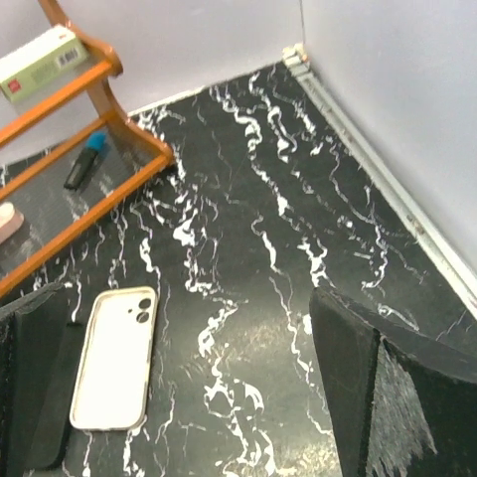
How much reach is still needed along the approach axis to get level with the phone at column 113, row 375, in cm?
9.8cm ahead.
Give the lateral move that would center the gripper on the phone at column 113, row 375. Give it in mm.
My estimate is 89mm to the left.
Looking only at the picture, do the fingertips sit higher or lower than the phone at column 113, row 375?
The fingertips are higher in the picture.
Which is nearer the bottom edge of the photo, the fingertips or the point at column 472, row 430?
The point at column 472, row 430 is nearer the bottom of the photo than the fingertips.
